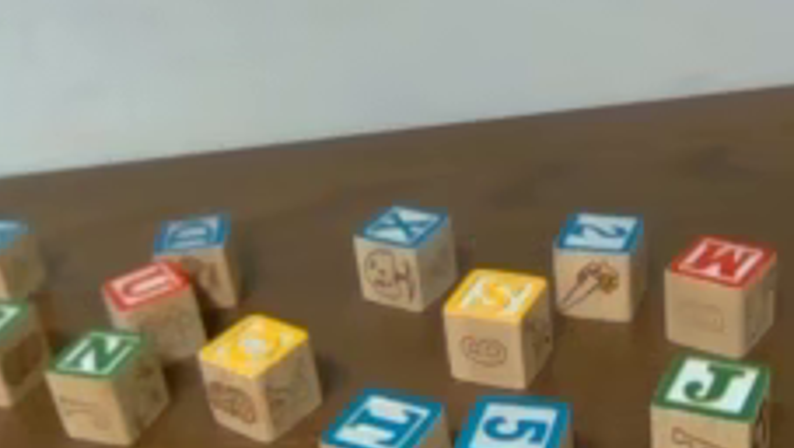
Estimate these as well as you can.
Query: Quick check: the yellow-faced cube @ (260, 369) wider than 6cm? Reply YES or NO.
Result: NO.
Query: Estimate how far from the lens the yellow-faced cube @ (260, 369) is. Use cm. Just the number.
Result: 38.6
